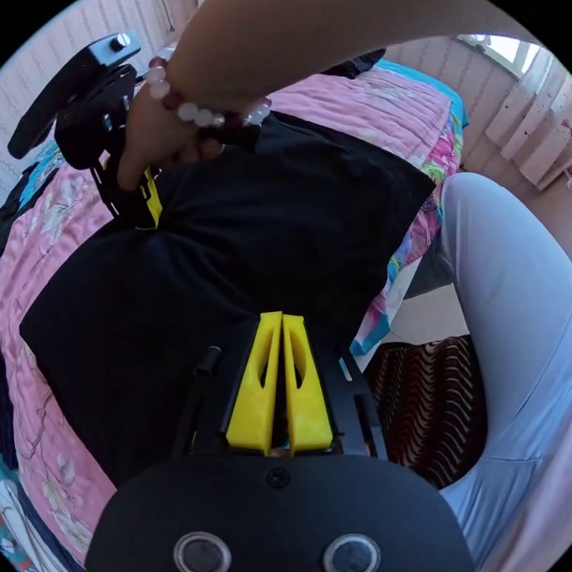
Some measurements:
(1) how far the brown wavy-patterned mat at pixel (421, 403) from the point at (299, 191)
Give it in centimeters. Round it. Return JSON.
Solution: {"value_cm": 30}
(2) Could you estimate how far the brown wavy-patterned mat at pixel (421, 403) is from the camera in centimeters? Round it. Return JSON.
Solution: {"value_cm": 22}
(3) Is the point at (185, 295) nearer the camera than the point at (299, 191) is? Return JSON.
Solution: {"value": true}
